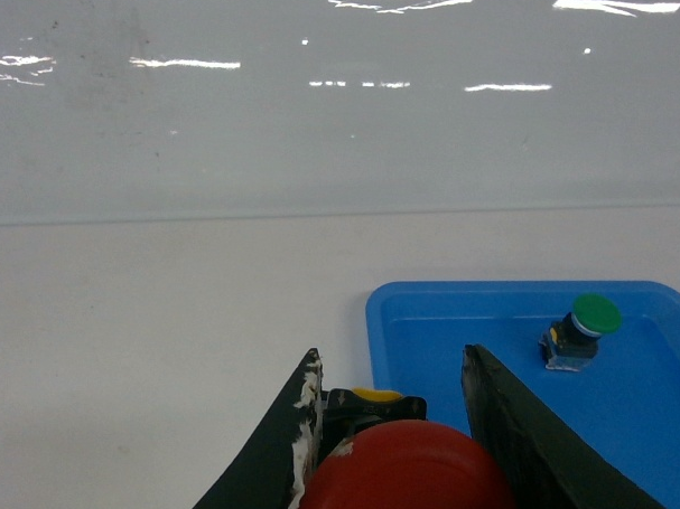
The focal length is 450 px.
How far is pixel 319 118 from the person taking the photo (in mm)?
499

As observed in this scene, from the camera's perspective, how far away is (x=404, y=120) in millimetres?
512

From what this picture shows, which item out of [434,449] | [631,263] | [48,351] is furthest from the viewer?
[631,263]

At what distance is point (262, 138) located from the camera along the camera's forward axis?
50.1 centimetres

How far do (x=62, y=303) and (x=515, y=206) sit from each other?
1.723ft

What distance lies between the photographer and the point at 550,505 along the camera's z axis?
2.51 inches

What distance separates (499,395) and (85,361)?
40.8cm

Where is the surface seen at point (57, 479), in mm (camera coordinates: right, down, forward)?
(-205, 165, 332)

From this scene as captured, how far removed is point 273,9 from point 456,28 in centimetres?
19.1

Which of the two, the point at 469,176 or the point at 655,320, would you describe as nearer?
the point at 655,320

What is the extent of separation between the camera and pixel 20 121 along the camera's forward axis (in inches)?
18.13

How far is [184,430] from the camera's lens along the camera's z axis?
1.179ft

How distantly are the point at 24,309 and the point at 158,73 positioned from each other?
26.0 centimetres

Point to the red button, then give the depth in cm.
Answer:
(407, 475), 7.0 cm

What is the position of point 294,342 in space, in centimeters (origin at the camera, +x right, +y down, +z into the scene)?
(-4.2, 8.2, 41.5)

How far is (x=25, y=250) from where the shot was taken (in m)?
0.479

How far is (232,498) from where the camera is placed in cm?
6.0

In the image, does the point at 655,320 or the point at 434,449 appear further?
the point at 655,320
